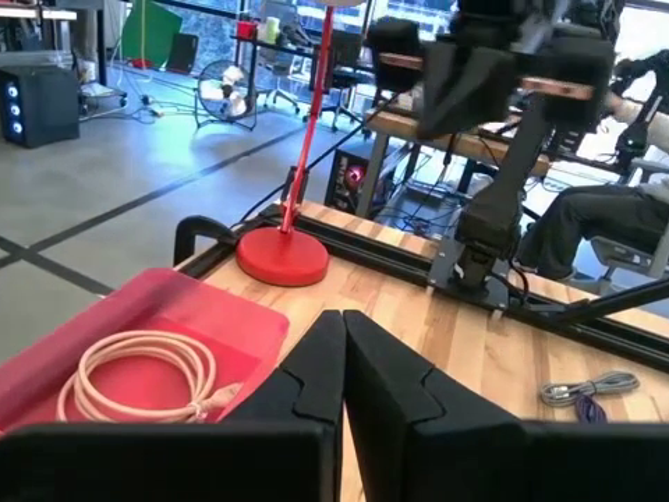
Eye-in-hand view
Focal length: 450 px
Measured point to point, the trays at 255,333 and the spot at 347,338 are 445 mm apart.
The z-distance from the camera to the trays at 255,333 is 517 mm.
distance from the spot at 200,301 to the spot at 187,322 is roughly 40 mm
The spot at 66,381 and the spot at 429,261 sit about 581 mm from each other.
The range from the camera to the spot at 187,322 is 546 mm.
